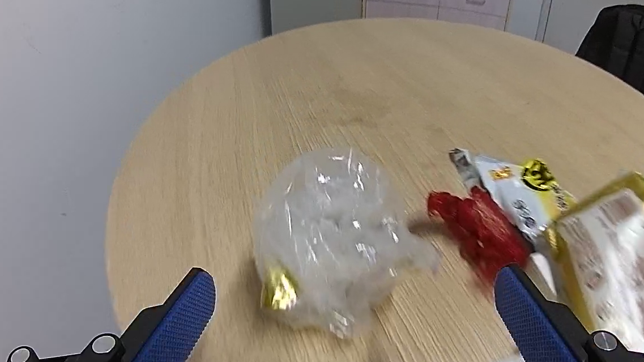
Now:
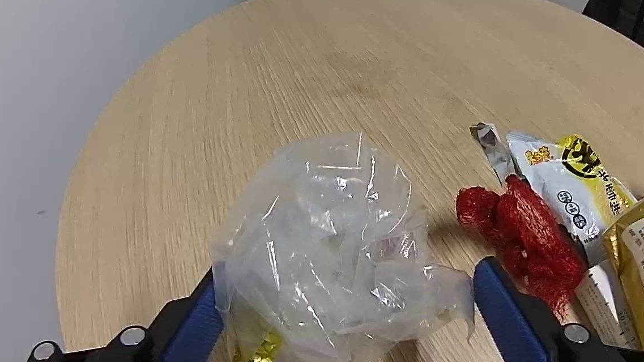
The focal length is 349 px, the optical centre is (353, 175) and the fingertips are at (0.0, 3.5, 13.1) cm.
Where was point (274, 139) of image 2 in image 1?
[293, 155]
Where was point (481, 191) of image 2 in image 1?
[447, 195]
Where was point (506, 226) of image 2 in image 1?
[466, 221]
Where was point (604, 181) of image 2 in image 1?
[555, 193]
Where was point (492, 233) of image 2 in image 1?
[455, 226]
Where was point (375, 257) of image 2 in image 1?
[364, 230]
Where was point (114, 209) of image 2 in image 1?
[160, 203]
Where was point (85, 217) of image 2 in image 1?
[134, 208]
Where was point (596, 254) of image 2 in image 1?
[541, 246]
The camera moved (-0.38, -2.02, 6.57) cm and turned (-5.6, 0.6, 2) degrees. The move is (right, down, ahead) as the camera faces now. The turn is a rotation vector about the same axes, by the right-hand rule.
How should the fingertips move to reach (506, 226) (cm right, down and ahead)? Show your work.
Same point in image 1: (466, 221)
Lens distortion: too large to triangulate
Estimated depth ≈ 16.9 cm
Right of the camera ≈ 8.0 cm
Down from the camera ≈ 2.6 cm
Offset = (right, down, depth) − fingertips = (8.0, 2.6, 16.9) − (0.0, 3.5, 13.1) = (8.0, -0.9, 3.8) cm
Would closing now pinch that exact spot? no
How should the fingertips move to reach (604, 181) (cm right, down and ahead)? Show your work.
Same point in image 1: (555, 193)
Lens distortion: too large to triangulate
Estimated depth ≈ 19.1 cm
Right of the camera ≈ 16.9 cm
Down from the camera ≈ 0.4 cm
Offset = (right, down, depth) − fingertips = (16.9, 0.4, 19.1) − (0.0, 3.5, 13.1) = (16.9, -3.1, 6.0) cm
Would closing now pinch that exact spot? no
